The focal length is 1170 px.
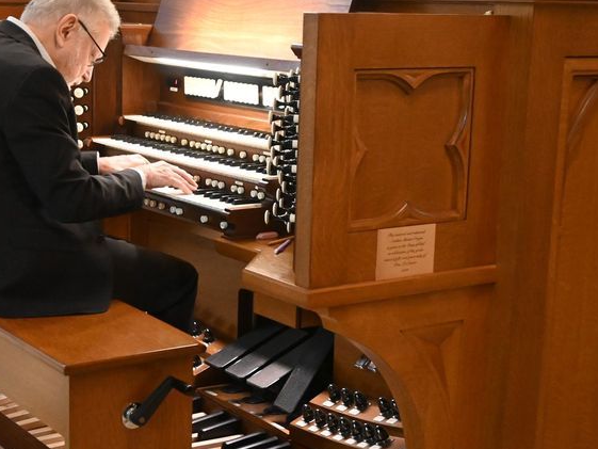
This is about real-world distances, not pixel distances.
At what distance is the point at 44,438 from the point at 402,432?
1.06 m

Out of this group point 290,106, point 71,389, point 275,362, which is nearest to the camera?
point 71,389

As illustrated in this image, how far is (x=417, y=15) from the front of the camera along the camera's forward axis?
2375 millimetres

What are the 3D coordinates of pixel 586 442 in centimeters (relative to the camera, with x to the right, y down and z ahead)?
(69, 53, 286)

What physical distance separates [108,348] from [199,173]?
1119 mm

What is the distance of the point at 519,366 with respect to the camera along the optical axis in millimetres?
2661

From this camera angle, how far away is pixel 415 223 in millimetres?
2485

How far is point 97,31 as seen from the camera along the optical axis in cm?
297

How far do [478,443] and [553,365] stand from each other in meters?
0.25

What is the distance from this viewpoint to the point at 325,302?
2340 millimetres

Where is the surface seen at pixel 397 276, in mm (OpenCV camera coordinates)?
(205, 110, 2468)

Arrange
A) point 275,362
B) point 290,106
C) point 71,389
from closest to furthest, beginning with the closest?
point 71,389, point 290,106, point 275,362

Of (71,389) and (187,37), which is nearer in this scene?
(71,389)

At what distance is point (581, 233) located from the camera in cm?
272

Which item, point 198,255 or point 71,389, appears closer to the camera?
point 71,389

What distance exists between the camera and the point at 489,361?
2679 mm

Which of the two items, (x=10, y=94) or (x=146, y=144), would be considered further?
(x=146, y=144)

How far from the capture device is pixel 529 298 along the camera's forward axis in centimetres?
265

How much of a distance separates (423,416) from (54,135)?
1051 mm

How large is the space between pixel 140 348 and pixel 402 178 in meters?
0.67

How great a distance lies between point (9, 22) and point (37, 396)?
968 mm

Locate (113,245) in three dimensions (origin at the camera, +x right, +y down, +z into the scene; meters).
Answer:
(-0.52, 0.06, 3.25)

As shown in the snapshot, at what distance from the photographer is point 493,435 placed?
8.80 feet
